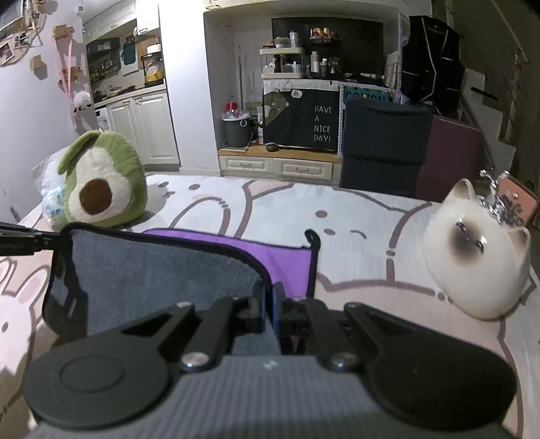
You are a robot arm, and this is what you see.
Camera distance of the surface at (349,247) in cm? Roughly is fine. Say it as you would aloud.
thirty-three centimetres
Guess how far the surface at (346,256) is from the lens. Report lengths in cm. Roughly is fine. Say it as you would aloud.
thirty-two centimetres
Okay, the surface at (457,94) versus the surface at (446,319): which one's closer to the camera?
the surface at (446,319)
